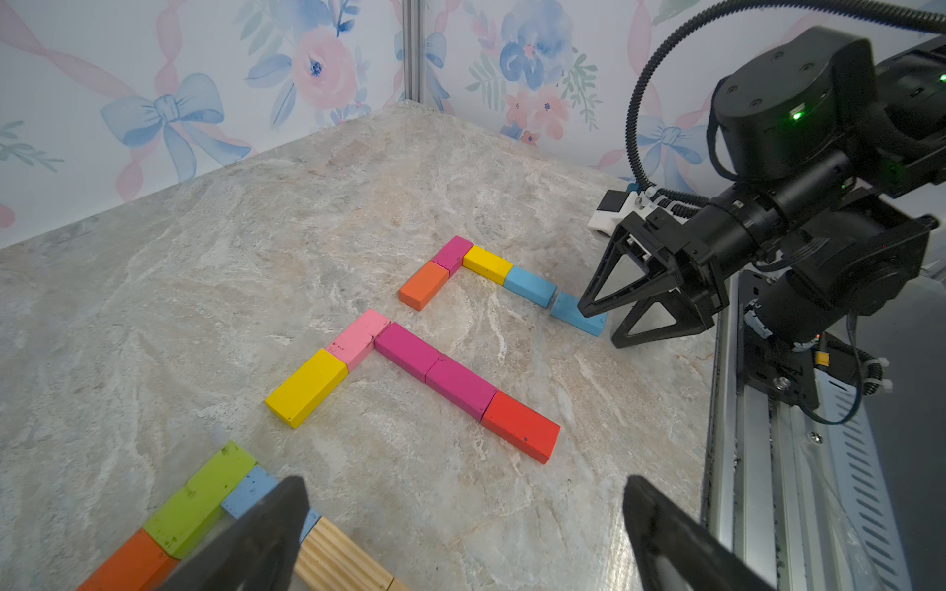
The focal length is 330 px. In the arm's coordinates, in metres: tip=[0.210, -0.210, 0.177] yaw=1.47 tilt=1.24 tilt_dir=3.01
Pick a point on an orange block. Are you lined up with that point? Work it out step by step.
Orange block: pixel (136, 569)
Going straight down, the gripper lands at: (445, 576)
Error right in the image ≈ -0.183 m
Error up in the image ≈ 0.000 m
Image right, in the arm's axes = (cos(yaw), sin(yaw)) = (cos(1.47), sin(1.47)) = (0.101, 0.995)
Image up, in the arm's axes = (-sin(yaw), cos(yaw)) = (-0.995, 0.101)
Move = error right · image right + error up · image up = -0.183 · (0.101, 0.995) + 0.000 · (-0.995, 0.101) = (-0.018, -0.182) m
Target = tip + move = (0.210, -0.210) + (-0.018, -0.182) = (0.192, -0.392) m
Length of the move = √((-0.018)² + (-0.182)²) = 0.183 m
Lined up (within 0.02 m)? 0.183 ≥ 0.02, so no
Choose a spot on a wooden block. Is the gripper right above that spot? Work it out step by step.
Wooden block: pixel (310, 384)
Going straight down, the gripper lands at: (445, 576)
Error right in the image ≈ -0.119 m
Error up in the image ≈ 0.118 m
Image right, in the arm's axes = (cos(yaw), sin(yaw)) = (cos(1.47), sin(1.47)) = (0.101, 0.995)
Image up, in the arm's axes = (-sin(yaw), cos(yaw)) = (-0.995, 0.101)
Move = error right · image right + error up · image up = -0.119 · (0.101, 0.995) + 0.118 · (-0.995, 0.101) = (-0.129, -0.106) m
Target = tip + move = (0.210, -0.210) + (-0.129, -0.106) = (0.081, -0.316) m
Length of the move = √((-0.129)² + (-0.106)²) = 0.167 m
Lined up (within 0.02 m)? 0.167 ≥ 0.02, so no
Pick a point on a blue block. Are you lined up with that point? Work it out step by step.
Blue block: pixel (566, 312)
Going straight down, the gripper lands at: (445, 576)
Error right in the image ≈ 0.126 m
Error up in the image ≈ 0.218 m
Image right, in the arm's axes = (cos(yaw), sin(yaw)) = (cos(1.47), sin(1.47)) = (0.101, 0.995)
Image up, in the arm's axes = (-sin(yaw), cos(yaw)) = (-0.995, 0.101)
Move = error right · image right + error up · image up = 0.126 · (0.101, 0.995) + 0.218 · (-0.995, 0.101) = (-0.204, 0.147) m
Target = tip + move = (0.210, -0.210) + (-0.204, 0.147) = (0.006, -0.063) m
Length of the move = √((-0.204)² + 0.147²) = 0.251 m
Lined up (within 0.02 m)? 0.251 ≥ 0.02, so no
